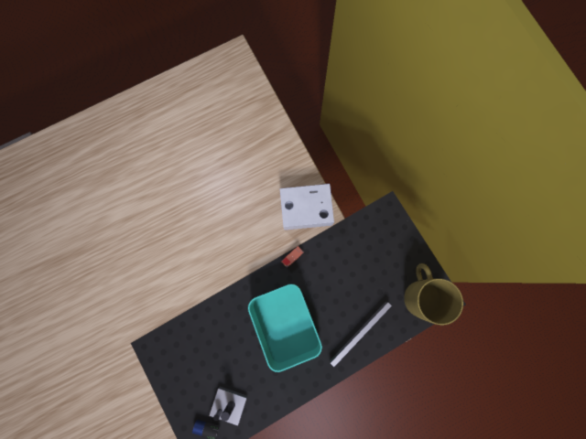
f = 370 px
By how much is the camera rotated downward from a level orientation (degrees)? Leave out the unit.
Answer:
81
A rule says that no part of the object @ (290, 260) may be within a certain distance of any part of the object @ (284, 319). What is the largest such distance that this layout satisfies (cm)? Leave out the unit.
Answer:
3.7
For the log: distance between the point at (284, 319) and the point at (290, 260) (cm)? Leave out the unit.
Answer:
13.2
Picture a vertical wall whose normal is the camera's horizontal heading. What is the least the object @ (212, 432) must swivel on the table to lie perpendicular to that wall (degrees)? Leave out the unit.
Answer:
70
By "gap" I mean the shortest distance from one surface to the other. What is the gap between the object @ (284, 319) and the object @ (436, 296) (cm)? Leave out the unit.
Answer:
20.1
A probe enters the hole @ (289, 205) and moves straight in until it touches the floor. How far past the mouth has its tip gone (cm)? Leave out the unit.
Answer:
2.1
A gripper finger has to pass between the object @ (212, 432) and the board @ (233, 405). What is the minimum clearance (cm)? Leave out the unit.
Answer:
1.4
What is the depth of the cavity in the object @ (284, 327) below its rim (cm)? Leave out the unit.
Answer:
7.3
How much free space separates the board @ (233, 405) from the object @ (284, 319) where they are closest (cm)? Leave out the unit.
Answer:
9.0
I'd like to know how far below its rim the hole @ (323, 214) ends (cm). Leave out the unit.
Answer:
3.5
